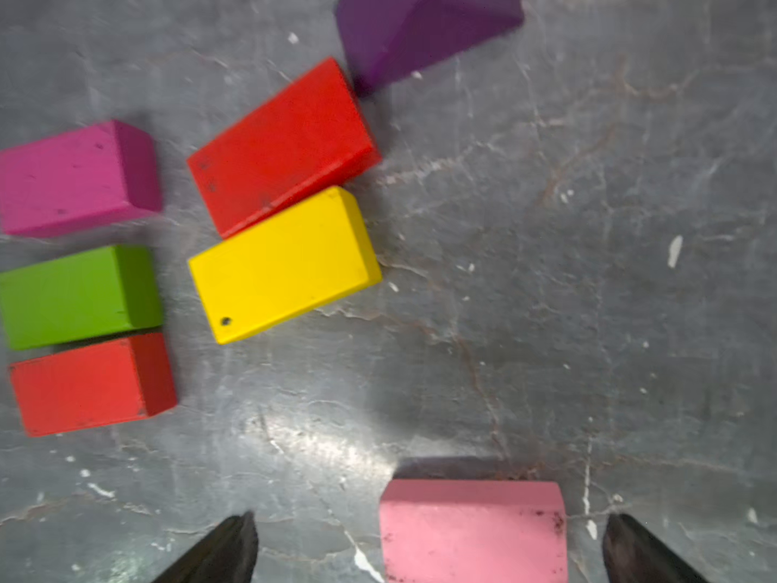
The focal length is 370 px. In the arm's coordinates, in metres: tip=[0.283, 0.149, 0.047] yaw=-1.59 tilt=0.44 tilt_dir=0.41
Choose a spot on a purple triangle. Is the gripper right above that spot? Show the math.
Purple triangle: at (428, 33)
Going straight down, the gripper lands at: (449, 475)
Error right in the image ≈ -0.006 m
Error up in the image ≈ 0.129 m
Image right, in the arm's axes = (cos(yaw), sin(yaw)) = (cos(-1.59), sin(-1.59)) = (-0.019, -1.000)
Image up, in the arm's axes = (-sin(yaw), cos(yaw)) = (1.000, -0.019)
Move = error right · image right + error up · image up = -0.006 · (-0.019, -1.000) + 0.129 · (1.000, -0.019) = (0.129, 0.004) m
Goal = tip + move = (0.283, 0.149) + (0.129, 0.004) = (0.412, 0.153) m
Length of the move = √(0.129² + 0.004²) = 0.129 m
Lined up (within 0.02 m)? 0.129 ≥ 0.02, so no
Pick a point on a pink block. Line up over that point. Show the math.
Pink block: at (472, 537)
Going straight down, the gripper lands at: (449, 475)
Error right in the image ≈ 0.008 m
Error up in the image ≈ -0.015 m
Image right, in the arm's axes = (cos(yaw), sin(yaw)) = (cos(-1.59), sin(-1.59)) = (-0.019, -1.000)
Image up, in the arm's axes = (-sin(yaw), cos(yaw)) = (1.000, -0.019)
Move = error right · image right + error up · image up = 0.008 · (-0.019, -1.000) + (-0.015) · (1.000, -0.019) = (-0.015, -0.008) m
Goal = tip + move = (0.283, 0.149) + (-0.015, -0.008) = (0.268, 0.141) m
Length of the move = √((-0.015)² + (-0.008)²) = 0.017 m
Lined up to begin with (within 0.02 m)? 0.017 < 0.02, so yes
